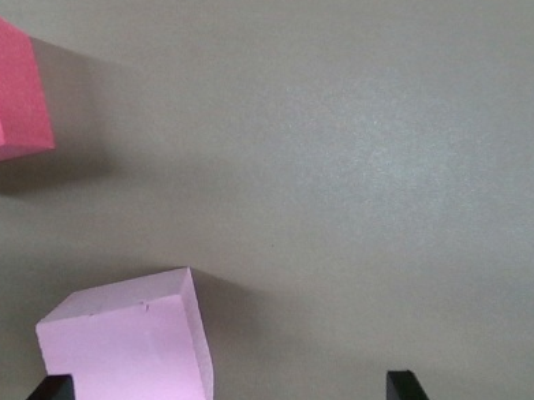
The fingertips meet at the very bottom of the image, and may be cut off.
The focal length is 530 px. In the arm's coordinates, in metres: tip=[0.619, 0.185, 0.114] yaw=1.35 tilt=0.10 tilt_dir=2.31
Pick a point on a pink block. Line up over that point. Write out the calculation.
Pink block: pixel (130, 361)
Where the gripper would land: (231, 293)
Gap right in the picture ~ -0.043 m
Gap up in the picture ~ -0.013 m
Picture right, in the arm's axes = (cos(yaw), sin(yaw)) = (cos(1.35), sin(1.35)) = (0.219, 0.976)
Picture up, in the arm's axes = (-sin(yaw), cos(yaw)) = (-0.976, 0.219)
Move = gap right * picture right + gap up * picture up = -0.043 * (0.219, 0.976) + (-0.013) * (-0.976, 0.219) = (0.003, -0.045) m
Target = tip + move = (0.619, 0.185) + (0.003, -0.045) = (0.622, 0.140) m
Distance to move = sqrt(0.003**2 + (-0.045)**2) = 0.045 m
Lined up already (within 0.02 m)? 0.045 >= 0.02, so no
